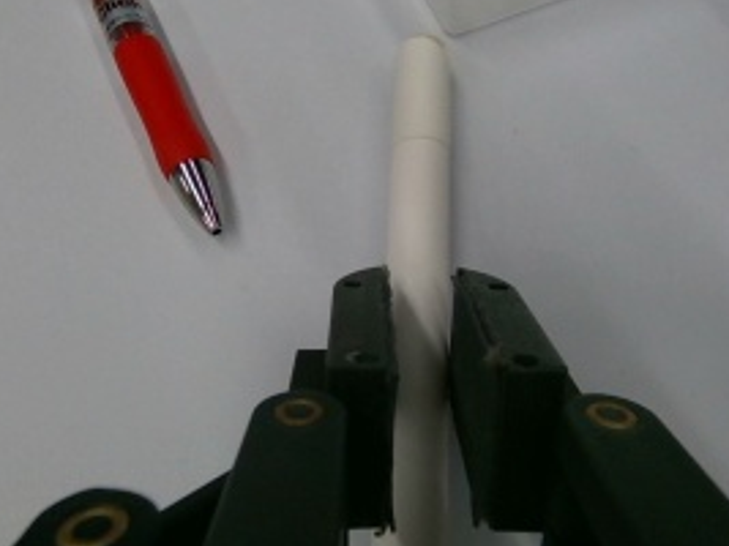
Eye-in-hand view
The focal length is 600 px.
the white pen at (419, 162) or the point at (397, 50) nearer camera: the white pen at (419, 162)
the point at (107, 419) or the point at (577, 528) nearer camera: the point at (577, 528)
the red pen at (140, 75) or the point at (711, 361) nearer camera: the point at (711, 361)
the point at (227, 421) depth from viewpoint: 116 mm
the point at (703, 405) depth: 111 mm
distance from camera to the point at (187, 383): 119 mm
